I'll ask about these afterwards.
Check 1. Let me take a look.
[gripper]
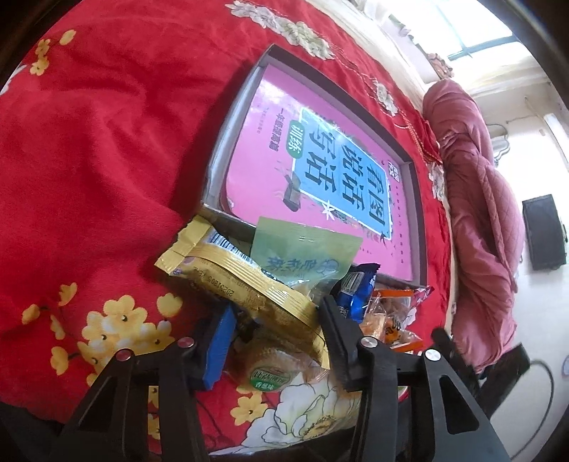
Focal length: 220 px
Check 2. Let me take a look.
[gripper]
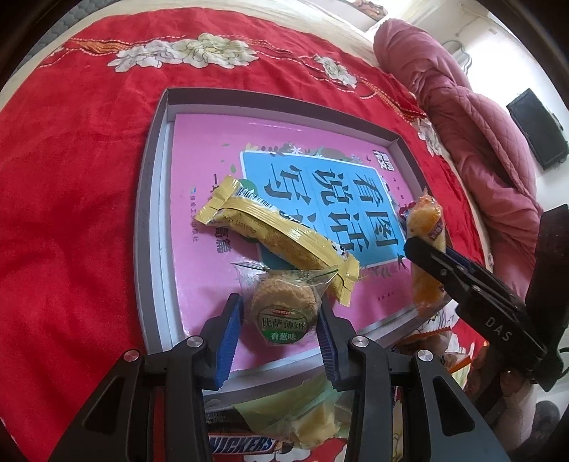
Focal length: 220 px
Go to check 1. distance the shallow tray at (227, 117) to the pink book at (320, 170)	11.4 cm
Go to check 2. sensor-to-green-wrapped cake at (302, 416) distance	9.9 cm
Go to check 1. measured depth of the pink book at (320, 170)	20.9 cm
